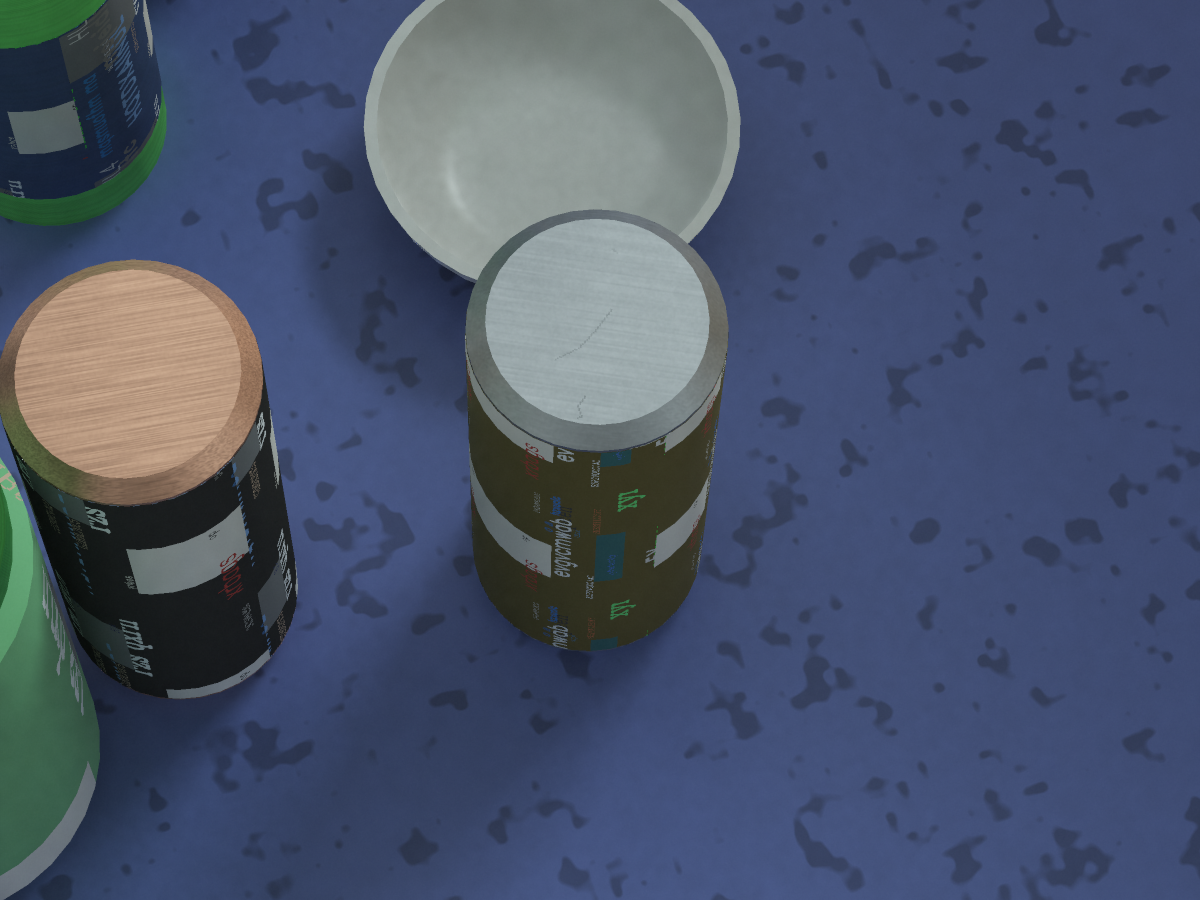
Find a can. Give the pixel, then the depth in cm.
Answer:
[153,474], 74.0 cm

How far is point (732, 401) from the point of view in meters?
0.893

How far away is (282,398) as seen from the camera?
0.891 meters

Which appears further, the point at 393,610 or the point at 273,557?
the point at 393,610

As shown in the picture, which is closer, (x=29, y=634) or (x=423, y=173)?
(x=29, y=634)

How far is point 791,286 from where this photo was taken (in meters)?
0.904

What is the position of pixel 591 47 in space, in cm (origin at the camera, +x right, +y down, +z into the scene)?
(-0.2, -9.8, 91.8)

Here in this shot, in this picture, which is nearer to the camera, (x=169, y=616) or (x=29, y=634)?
(x=29, y=634)

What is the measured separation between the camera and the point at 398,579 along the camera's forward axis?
87.5cm

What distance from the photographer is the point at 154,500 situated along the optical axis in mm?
742

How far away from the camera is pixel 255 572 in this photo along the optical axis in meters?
0.810

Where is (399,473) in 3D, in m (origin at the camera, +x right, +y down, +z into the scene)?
(-0.047, 0.006, 0.885)

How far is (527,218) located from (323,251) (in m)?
0.050

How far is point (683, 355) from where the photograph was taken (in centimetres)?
75.2

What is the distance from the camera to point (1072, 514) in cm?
88.4

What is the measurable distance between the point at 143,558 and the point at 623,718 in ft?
0.464

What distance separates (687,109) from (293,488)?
0.133 metres

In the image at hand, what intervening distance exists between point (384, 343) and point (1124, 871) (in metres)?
0.213
